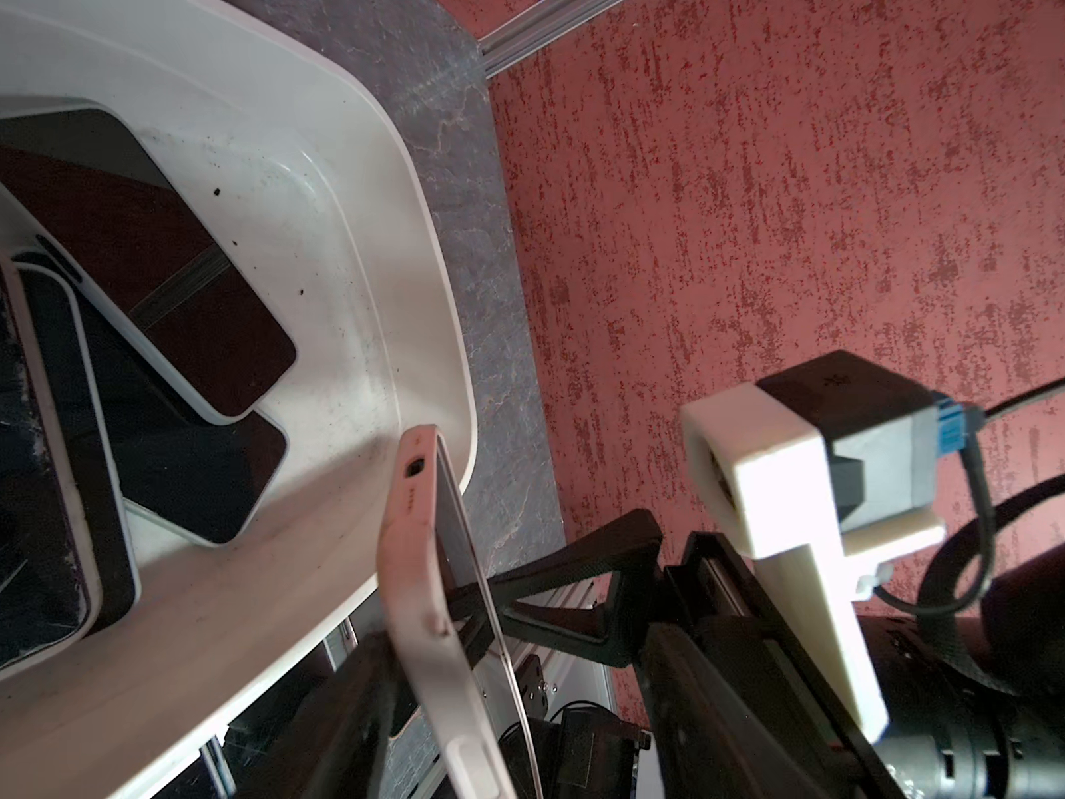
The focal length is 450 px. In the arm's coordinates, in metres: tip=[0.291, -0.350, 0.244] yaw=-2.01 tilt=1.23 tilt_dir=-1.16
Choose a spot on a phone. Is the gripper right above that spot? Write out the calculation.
Phone: at (421, 553)
Spot straight below the gripper: (96, 605)
Offset right in the image ~ -0.021 m, after correcting for the viewing angle (in raw pixels, the point is right of the landing spot)
Offset up in the image ~ 0.019 m
Image right, in the arm's axes = (cos(yaw), sin(yaw)) = (cos(-2.01), sin(-2.01)) = (-0.425, -0.905)
Image up, in the arm's axes = (-sin(yaw), cos(yaw)) = (0.905, -0.425)
Move = offset right * image right + offset up * image up = -0.021 * (-0.425, -0.905) + 0.019 * (0.905, -0.425) = (0.026, 0.011) m
New position = tip + move = (0.291, -0.350) + (0.026, 0.011) = (0.317, -0.339) m
Length of the move = sqrt(0.026**2 + 0.011**2) = 0.028 m
Lined up (within 0.02 m)? 0.028 >= 0.02, so no
